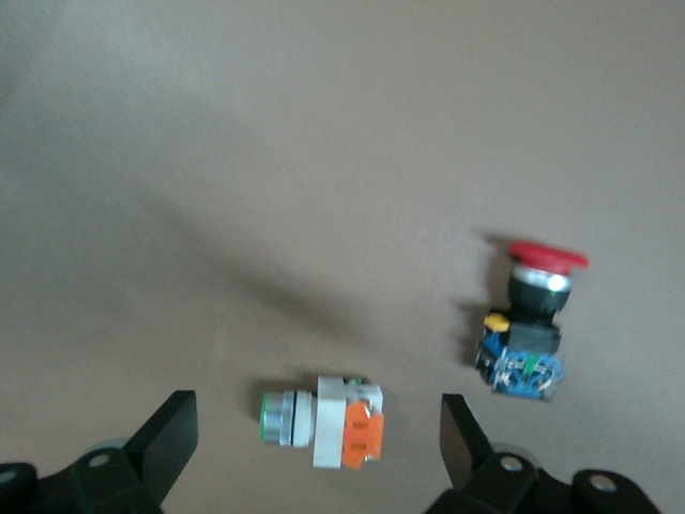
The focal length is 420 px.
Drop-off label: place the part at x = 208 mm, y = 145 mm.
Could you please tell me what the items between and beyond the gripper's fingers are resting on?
A plain greyish-beige surface
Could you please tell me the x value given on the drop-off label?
The x value on the label is 208 mm.
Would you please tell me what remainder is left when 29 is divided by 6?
A remainder of 5
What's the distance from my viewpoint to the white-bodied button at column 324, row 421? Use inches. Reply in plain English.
The white-bodied button at column 324, row 421 appears at a camera distance of 8.1 inches.
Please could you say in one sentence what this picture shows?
It shows a robot gripper's black fingers near two electrical push-button components on a plain surface.
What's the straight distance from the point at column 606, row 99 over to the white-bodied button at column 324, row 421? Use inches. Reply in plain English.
The vector from the point at column 606, row 99 to the white-bodied button at column 324, row 421 has a length of 8.8 inches.
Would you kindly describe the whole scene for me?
Two push-button style electrical components lie on a plain greyish-beige surface. One has a red mushroom-shaped cap and a blue base, while the other has a silvery cylindrical end with a green edge, a white body and an orange block. Two black gripper fingers reach in from the bottom corners, and soft shadows fall across the surface.
